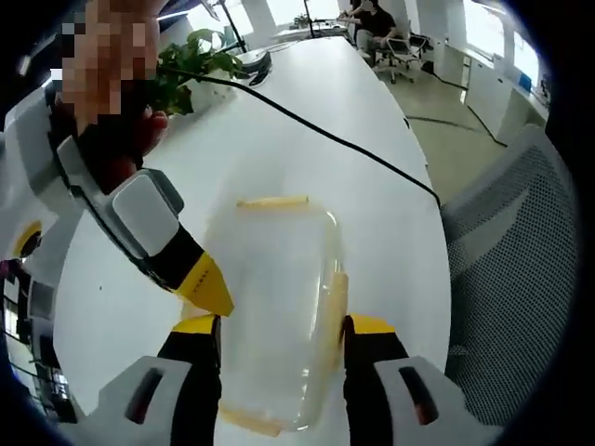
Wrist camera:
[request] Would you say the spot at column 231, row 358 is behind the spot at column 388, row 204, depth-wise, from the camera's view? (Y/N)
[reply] N
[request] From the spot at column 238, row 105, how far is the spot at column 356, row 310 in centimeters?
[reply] Roughly 54.9 centimetres.
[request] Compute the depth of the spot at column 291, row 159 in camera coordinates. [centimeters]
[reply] The spot at column 291, row 159 sits about 29.5 centimetres away.
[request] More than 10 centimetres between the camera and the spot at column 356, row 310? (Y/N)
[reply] Y
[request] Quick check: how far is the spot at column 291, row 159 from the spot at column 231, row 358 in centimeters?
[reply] 28.3 centimetres
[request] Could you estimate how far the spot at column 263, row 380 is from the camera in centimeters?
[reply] Estimated at 15.4 centimetres.
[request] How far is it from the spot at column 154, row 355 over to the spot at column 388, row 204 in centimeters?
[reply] Just about 37.9 centimetres.
